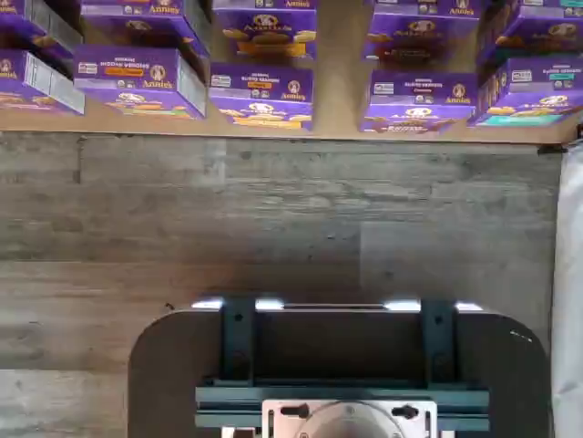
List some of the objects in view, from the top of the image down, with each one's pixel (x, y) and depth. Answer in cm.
1. purple macaroni box: [170, 23]; 75.8 cm
2. purple macaroni box: [531, 26]; 74.9 cm
3. purple macaroni box: [253, 27]; 79.0 cm
4. purple macaroni box: [399, 29]; 77.1 cm
5. purple macaroni box: [130, 80]; 73.4 cm
6. purple macaroni box: [27, 83]; 74.4 cm
7. purple macaroni box: [531, 91]; 72.2 cm
8. purple macaroni box: [249, 95]; 73.0 cm
9. purple macaroni box: [396, 101]; 72.3 cm

